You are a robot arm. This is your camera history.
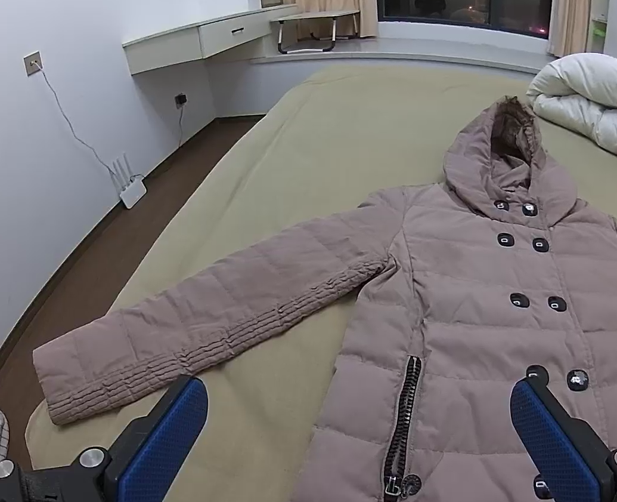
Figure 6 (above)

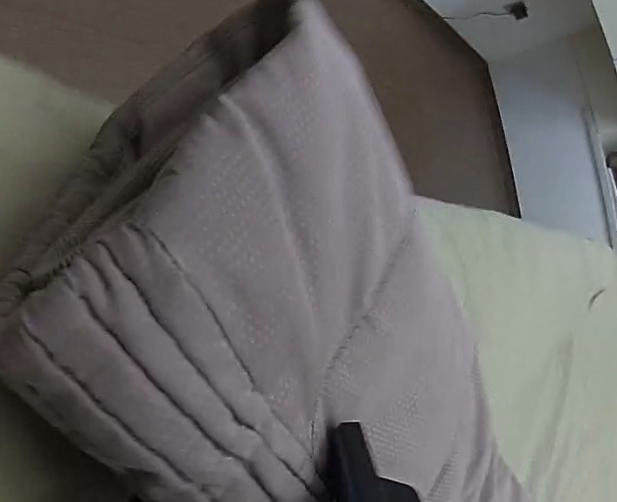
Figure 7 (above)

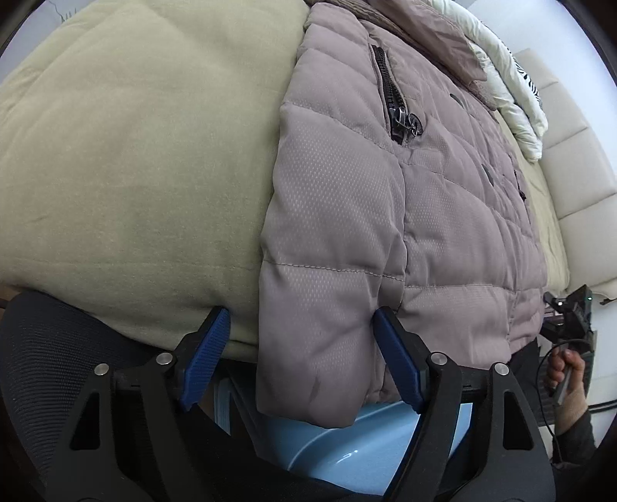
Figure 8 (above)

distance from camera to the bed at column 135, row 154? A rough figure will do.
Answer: Approx. 4 inches
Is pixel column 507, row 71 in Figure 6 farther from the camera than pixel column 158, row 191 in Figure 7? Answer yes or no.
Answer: Yes
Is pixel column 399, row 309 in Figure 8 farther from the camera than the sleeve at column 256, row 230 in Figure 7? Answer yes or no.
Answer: Yes
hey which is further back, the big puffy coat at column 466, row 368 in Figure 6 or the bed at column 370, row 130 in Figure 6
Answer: The bed
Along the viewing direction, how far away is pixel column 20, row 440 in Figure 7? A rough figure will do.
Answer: Approx. 4 inches
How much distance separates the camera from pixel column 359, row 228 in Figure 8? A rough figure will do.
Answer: Approx. 4 inches
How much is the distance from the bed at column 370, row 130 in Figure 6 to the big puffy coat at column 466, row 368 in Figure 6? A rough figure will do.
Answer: Approx. 30 inches
